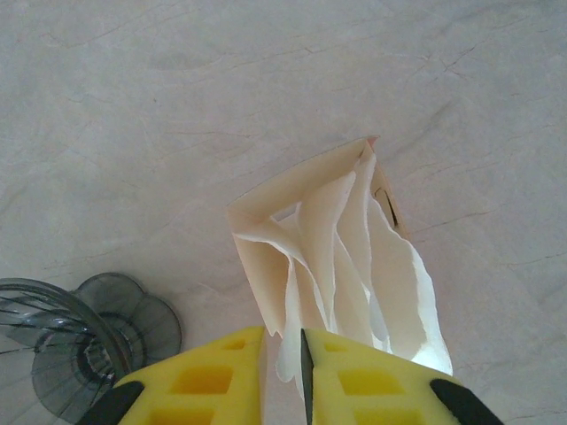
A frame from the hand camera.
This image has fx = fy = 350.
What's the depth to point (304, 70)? approx. 8.8 in
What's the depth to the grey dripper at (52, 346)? approx. 7.5 in
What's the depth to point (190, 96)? approx. 9.0 in
